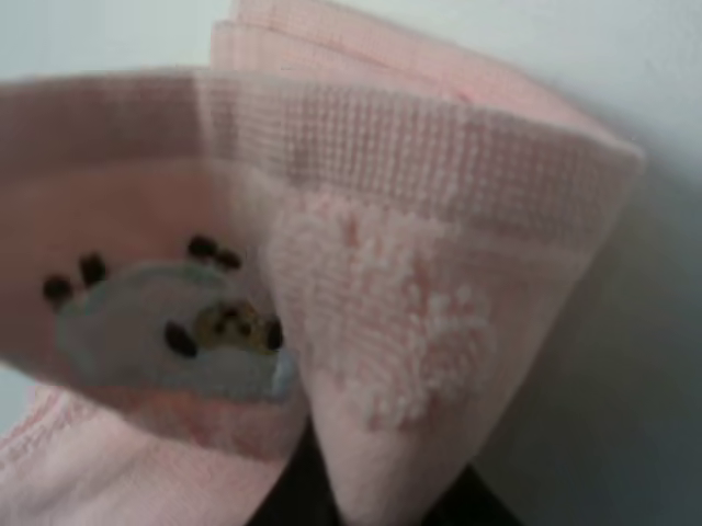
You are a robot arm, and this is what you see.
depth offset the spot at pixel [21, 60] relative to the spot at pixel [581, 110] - 13.6 centimetres
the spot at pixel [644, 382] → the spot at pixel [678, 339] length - 0.8 centimetres
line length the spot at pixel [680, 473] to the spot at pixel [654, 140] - 4.7 centimetres
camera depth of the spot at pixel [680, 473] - 9.4 centimetres
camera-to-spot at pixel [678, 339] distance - 9.3 centimetres
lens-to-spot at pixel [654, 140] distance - 9.4 centimetres
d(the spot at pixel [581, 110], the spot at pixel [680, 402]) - 4.4 centimetres
